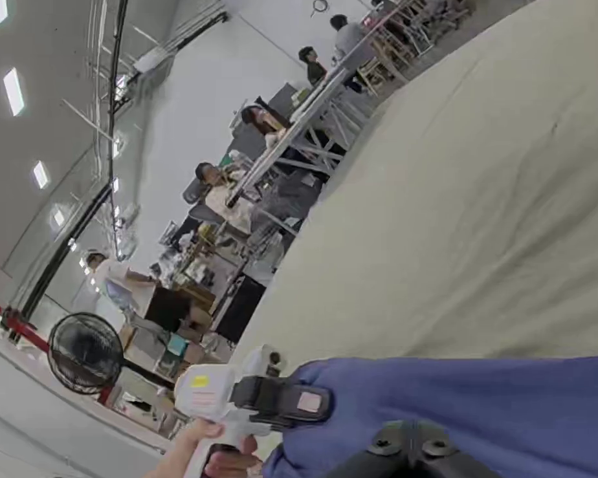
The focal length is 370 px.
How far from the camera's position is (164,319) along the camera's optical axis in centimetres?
359.3

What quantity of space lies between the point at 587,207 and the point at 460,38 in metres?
4.153

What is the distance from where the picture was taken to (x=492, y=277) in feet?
1.288

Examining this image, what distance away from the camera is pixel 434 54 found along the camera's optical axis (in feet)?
12.985

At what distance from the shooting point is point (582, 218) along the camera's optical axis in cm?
31.5

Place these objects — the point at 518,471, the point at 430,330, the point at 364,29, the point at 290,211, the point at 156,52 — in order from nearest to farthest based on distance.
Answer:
1. the point at 518,471
2. the point at 430,330
3. the point at 290,211
4. the point at 364,29
5. the point at 156,52

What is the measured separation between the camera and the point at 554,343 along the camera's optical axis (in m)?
0.266

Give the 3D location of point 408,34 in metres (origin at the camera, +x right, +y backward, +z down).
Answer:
(1.374, -4.593, -2.948)

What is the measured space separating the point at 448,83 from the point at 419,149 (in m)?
0.342

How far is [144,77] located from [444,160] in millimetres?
6875

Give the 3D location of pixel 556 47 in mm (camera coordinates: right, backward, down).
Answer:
(516, -585, -435)

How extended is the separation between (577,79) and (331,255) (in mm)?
682

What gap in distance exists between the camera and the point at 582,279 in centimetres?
27.6

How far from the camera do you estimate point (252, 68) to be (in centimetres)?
942.7

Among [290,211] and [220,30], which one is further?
[220,30]

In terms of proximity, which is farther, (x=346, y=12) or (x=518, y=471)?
(x=346, y=12)

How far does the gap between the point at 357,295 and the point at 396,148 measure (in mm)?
538

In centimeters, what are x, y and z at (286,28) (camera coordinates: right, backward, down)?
(-57.2, -793.4, -491.3)

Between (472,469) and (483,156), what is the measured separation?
1.990 ft

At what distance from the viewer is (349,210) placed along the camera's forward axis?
40.37 inches

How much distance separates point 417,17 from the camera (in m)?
4.240

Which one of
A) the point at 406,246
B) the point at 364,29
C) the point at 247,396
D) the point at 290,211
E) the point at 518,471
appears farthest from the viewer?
the point at 364,29

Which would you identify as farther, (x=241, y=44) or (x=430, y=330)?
(x=241, y=44)
